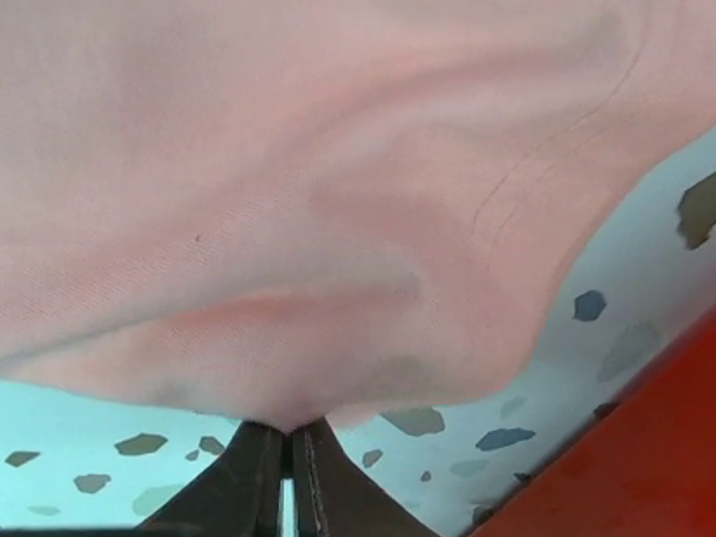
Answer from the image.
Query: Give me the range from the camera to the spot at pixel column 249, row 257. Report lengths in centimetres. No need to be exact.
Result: 13 centimetres
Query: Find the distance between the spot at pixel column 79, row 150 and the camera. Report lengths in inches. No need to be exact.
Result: 5 inches
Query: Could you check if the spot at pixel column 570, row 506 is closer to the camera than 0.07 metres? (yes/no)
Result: No
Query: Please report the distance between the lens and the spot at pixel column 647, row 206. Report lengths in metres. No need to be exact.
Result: 0.15 metres
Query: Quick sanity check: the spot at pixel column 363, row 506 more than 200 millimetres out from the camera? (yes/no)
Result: No
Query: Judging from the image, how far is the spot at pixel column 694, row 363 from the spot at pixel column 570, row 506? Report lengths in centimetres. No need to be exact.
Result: 5 centimetres
